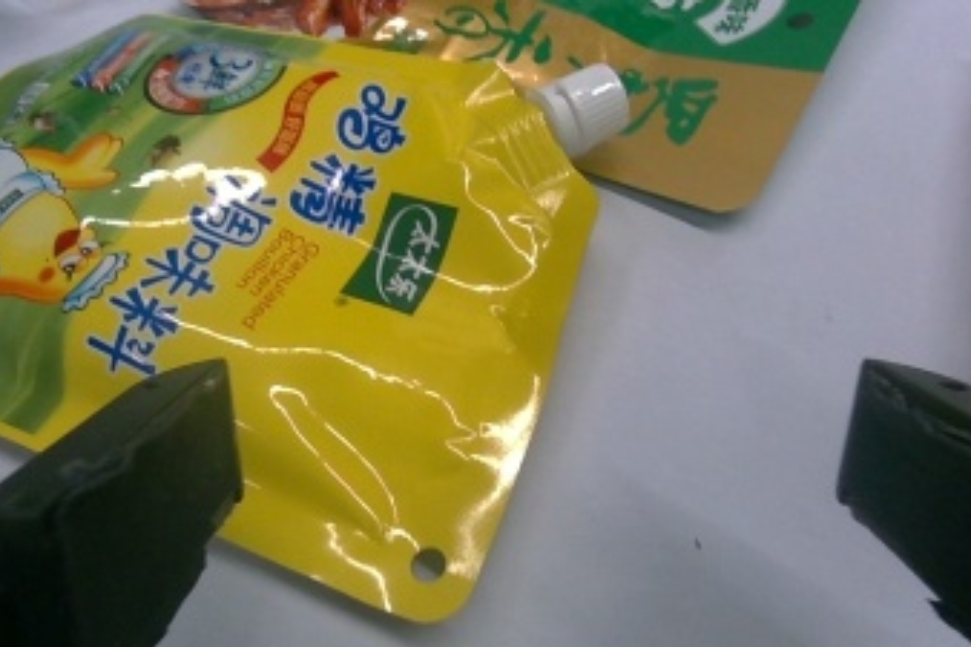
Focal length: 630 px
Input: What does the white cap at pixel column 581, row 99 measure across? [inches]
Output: roughly 0.9 in
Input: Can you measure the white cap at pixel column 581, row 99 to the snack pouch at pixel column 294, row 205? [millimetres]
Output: roughly 81 mm
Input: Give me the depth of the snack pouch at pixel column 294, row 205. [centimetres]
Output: roughly 15.9 cm
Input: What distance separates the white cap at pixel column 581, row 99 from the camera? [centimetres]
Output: roughly 16.7 cm
